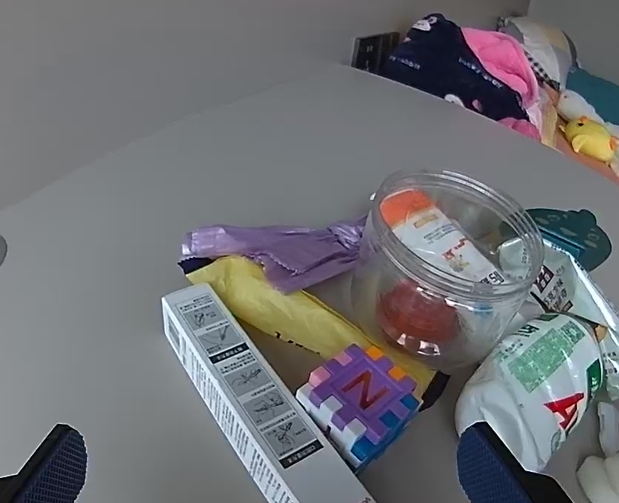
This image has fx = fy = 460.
Judging by eye, the point at [574, 454] is twenty centimetres from the camera.
In this image, the depth of the point at [602, 172] is roughly one hundred thirty-two centimetres.
The z-distance from the camera to the point at [409, 498] is eighteen centimetres.
In camera coordinates, the point at [373, 147] has a depth of forty-four centimetres.
The image puts the point at [531, 251] at a depth of twenty centimetres.
